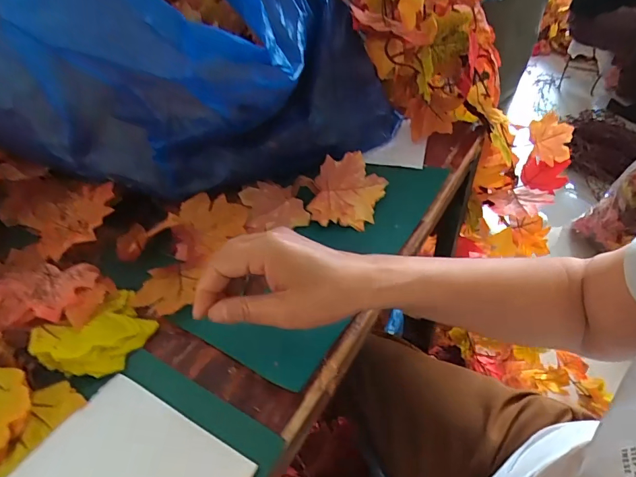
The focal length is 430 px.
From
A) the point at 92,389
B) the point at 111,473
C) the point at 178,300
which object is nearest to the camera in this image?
the point at 111,473

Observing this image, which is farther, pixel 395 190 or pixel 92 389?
pixel 395 190

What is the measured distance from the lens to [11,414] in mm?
329

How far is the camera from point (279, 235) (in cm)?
30.2

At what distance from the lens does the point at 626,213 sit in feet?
4.100

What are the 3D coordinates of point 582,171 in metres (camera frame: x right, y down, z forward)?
(1.036, -0.263, 1.588)

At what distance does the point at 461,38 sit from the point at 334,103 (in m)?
0.183

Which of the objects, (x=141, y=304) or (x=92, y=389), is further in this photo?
(x=141, y=304)

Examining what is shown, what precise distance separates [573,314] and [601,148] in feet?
5.367

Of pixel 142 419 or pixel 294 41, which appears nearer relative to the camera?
pixel 142 419

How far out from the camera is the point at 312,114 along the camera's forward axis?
462 mm

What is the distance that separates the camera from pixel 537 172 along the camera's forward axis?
0.723 metres

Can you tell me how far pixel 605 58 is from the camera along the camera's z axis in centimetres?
199.1

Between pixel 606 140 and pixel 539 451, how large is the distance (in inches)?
66.09

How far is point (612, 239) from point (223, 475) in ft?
4.399

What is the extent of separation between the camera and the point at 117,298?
1.322ft

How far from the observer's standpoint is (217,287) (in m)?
0.317

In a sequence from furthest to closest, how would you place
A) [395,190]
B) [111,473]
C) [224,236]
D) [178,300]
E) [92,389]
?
[395,190] > [224,236] > [178,300] > [92,389] > [111,473]

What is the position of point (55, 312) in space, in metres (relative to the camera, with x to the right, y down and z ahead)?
(-0.207, 0.059, 0.362)

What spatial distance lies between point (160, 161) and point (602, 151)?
1.793 m

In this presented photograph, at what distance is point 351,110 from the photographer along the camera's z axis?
51.0 cm

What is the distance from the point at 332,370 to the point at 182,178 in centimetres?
23.9

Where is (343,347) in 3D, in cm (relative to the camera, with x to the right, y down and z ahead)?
(2.3, 9.4, 36.6)
